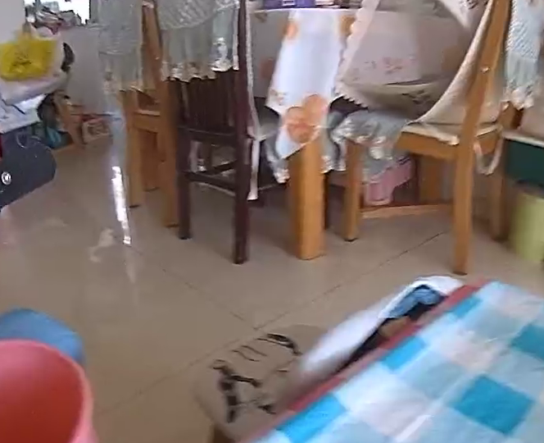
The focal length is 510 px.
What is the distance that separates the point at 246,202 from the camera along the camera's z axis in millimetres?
1537

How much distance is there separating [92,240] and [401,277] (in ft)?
3.83

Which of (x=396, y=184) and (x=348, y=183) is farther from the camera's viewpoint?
(x=396, y=184)

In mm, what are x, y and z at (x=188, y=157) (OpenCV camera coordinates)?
(-292, -226, 1729)

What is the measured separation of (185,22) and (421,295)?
1154 millimetres

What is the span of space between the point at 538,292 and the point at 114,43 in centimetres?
171.9

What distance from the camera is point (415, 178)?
6.780 ft

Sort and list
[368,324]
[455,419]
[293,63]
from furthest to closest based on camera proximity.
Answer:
[293,63] > [368,324] > [455,419]

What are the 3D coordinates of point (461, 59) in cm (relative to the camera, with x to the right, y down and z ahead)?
(50.7, -47.3, 130.2)

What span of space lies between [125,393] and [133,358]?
13.0cm

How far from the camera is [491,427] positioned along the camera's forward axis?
0.33 m

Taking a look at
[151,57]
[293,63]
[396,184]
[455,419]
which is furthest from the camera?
[396,184]

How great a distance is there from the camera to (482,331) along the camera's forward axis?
45.1 centimetres

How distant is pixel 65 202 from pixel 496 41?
2.01 m

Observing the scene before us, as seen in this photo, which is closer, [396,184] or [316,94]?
[316,94]

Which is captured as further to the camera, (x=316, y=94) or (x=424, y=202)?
(x=424, y=202)

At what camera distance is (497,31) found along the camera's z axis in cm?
118.2

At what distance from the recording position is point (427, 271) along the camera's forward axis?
1503mm

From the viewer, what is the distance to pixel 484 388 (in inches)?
14.74

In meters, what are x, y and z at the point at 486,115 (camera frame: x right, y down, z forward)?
(0.651, -0.354, 1.463)

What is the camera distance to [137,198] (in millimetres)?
2202

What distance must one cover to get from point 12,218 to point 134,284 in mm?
1124

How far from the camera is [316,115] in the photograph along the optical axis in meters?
1.43
